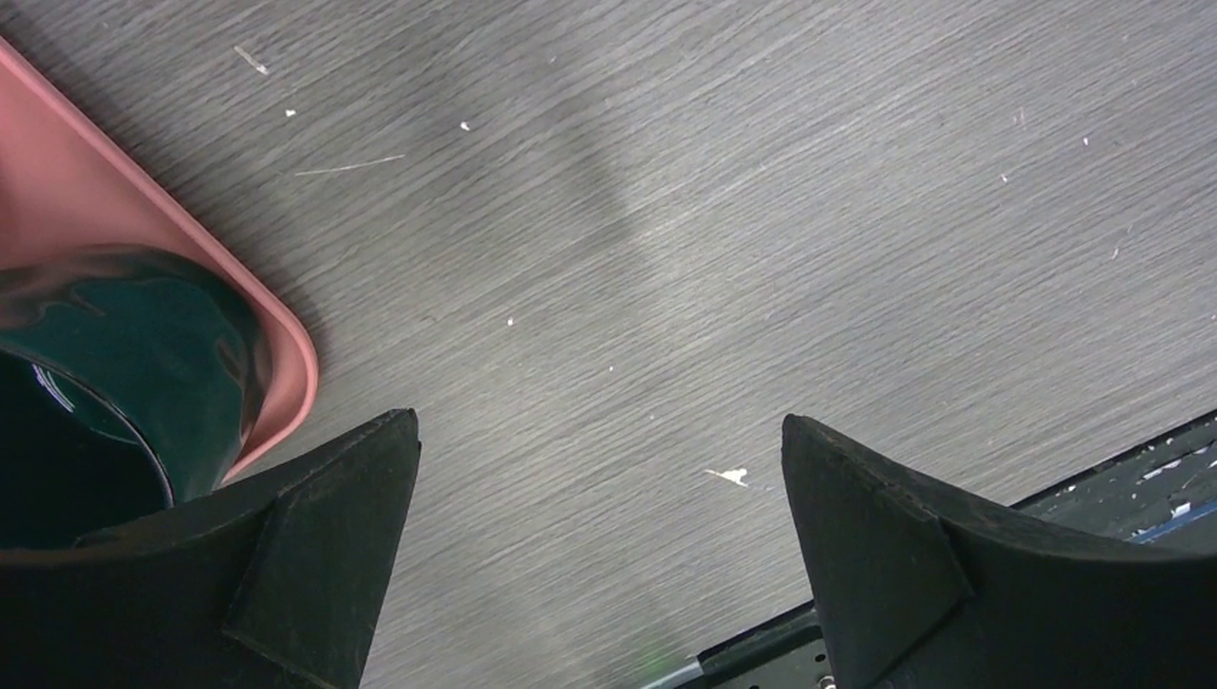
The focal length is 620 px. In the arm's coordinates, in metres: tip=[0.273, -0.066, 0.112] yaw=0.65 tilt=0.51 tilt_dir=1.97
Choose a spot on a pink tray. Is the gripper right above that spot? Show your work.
Pink tray: pixel (82, 200)
Going straight down, the gripper lands at: (566, 298)
Error right in the image: about -0.160 m
Error up in the image: about 0.042 m
Image right, in the arm's axes = (cos(yaw), sin(yaw)) = (cos(0.65), sin(0.65)) = (0.796, 0.605)
Image up, in the arm's axes = (-sin(yaw), cos(yaw)) = (-0.605, 0.796)
Move = error right * image right + error up * image up = -0.160 * (0.796, 0.605) + 0.042 * (-0.605, 0.796) = (-0.153, -0.063) m
Target = tip + move = (0.273, -0.066) + (-0.153, -0.063) = (0.120, -0.129) m
Distance to move = sqrt((-0.153)^2 + (-0.063)^2) = 0.165 m
Lined up (within 0.02 m)? 0.165 >= 0.02, so no
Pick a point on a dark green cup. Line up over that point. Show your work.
Dark green cup: pixel (132, 343)
Going straight down, the gripper lands at: (566, 298)
Error right in the image: about -0.119 m
Error up in the image: about 0.014 m (measured parallel to the ground, though from here the point appears below the landing spot)
Image right, in the arm's axes = (cos(yaw), sin(yaw)) = (cos(0.65), sin(0.65)) = (0.796, 0.605)
Image up, in the arm's axes = (-sin(yaw), cos(yaw)) = (-0.605, 0.796)
Move = error right * image right + error up * image up = -0.119 * (0.796, 0.605) + 0.014 * (-0.605, 0.796) = (-0.103, -0.061) m
Target = tip + move = (0.273, -0.066) + (-0.103, -0.061) = (0.170, -0.127) m
Distance to move = sqrt((-0.103)^2 + (-0.061)^2) = 0.120 m
Lined up already (within 0.02 m)? 0.120 >= 0.02, so no
